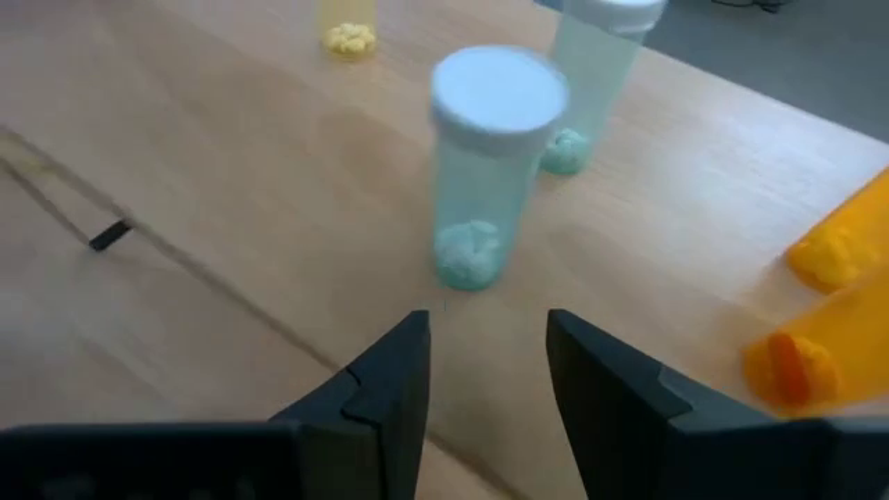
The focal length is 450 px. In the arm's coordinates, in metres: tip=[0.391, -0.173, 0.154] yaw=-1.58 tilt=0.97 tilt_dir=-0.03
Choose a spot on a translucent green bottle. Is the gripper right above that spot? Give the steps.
Translucent green bottle: at (485, 165)
Going straight down, the gripper lands at: (489, 352)
Offset right in the image ≈ -0.005 m
Offset up in the image ≈ 0.018 m
Image right, in the arm's axes = (cos(yaw), sin(yaw)) = (cos(-1.58), sin(-1.58)) = (-0.009, -1.000)
Image up, in the arm's axes = (-sin(yaw), cos(yaw)) = (1.000, -0.009)
Move = offset right × image right + offset up × image up = -0.005 × (-0.009, -1.000) + 0.018 × (1.000, -0.009) = (0.018, 0.005) m
Target = tip + move = (0.391, -0.173) + (0.018, 0.005) = (0.409, -0.168) m
Distance to move = √(0.018² + 0.005²) = 0.019 m
Lined up (within 0.02 m)? 0.019 < 0.02, so yes
